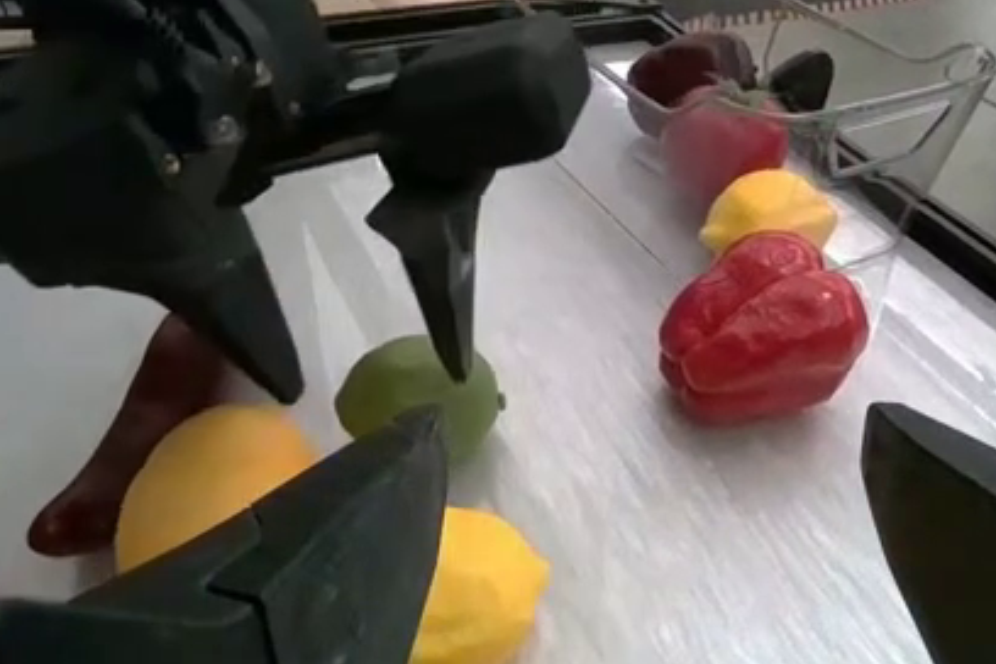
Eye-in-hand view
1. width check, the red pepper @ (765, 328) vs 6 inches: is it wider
nope
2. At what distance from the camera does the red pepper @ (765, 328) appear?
about 11.7 inches
